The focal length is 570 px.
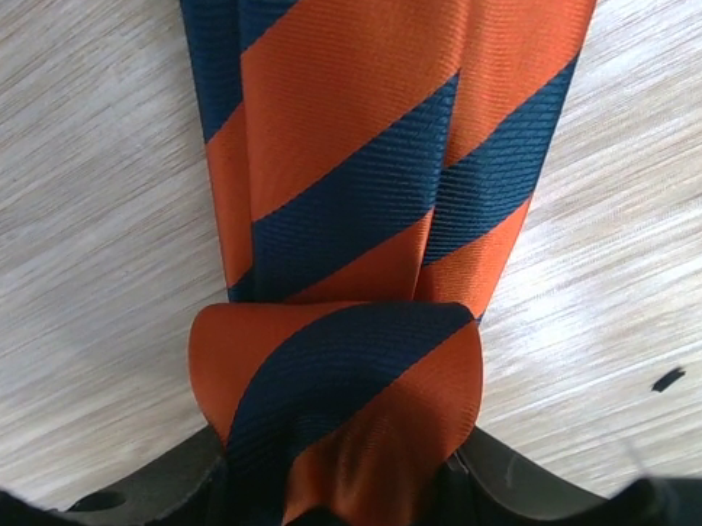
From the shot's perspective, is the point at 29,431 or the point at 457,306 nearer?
the point at 457,306

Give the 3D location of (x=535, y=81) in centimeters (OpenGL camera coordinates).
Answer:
(2.8, 2.8, -8.8)

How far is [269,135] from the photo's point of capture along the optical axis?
0.287 ft

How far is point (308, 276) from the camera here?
0.099 m

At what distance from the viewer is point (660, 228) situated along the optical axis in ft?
0.418

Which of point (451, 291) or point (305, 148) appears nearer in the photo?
point (305, 148)

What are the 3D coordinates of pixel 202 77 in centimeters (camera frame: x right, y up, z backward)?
(-2.3, 2.9, -9.0)

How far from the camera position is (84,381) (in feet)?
0.478

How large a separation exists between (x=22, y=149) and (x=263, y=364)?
2.29 inches

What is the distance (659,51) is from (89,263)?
11.6 cm

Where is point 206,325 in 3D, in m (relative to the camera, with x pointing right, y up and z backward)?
(-0.026, -0.011, -0.101)

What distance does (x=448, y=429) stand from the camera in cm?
9.0

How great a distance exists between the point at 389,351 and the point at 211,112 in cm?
4.8

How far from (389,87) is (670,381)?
5.60 inches

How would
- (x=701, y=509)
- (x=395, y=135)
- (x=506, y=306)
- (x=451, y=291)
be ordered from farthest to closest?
(x=506, y=306), (x=451, y=291), (x=395, y=135), (x=701, y=509)

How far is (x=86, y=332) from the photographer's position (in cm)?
13.4

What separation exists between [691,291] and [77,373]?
158 millimetres

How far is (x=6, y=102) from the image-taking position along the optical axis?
95mm

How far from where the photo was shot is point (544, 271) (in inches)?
5.25

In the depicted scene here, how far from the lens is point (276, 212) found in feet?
0.308

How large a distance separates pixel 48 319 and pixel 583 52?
0.405ft

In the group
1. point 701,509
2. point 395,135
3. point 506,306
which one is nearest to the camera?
point 701,509

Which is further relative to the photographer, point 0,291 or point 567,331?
point 567,331
